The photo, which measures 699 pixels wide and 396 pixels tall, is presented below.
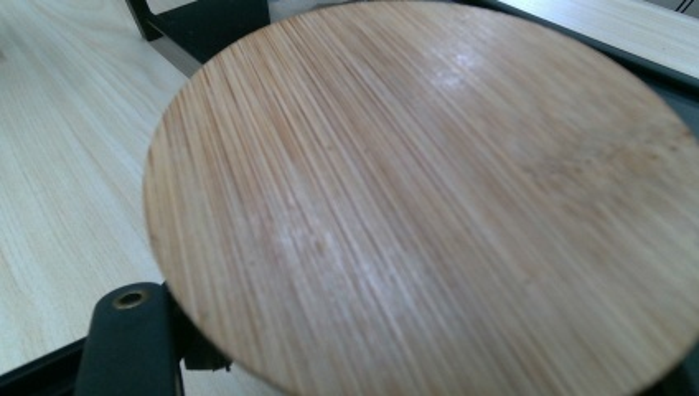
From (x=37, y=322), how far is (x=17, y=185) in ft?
0.250

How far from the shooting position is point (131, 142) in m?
0.185

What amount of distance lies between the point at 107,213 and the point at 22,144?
0.243 feet

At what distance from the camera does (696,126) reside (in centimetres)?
19.1

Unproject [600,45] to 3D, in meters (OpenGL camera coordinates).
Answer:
(0.164, 0.099, -0.231)

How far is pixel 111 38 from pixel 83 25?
3.2 centimetres

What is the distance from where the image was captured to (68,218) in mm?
156

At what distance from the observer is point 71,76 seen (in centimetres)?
21.9

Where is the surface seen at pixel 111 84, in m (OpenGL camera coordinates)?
(-0.143, 0.068, -0.214)

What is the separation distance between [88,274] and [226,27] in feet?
0.567

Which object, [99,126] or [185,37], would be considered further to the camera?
[185,37]

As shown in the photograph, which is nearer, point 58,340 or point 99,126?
point 58,340

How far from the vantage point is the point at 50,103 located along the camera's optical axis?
0.666 ft

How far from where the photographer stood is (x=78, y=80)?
217 mm

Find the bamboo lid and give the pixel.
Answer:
[429,198]

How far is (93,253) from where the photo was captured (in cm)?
14.7

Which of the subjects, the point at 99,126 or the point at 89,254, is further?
the point at 99,126

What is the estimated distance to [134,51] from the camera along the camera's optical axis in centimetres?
23.5
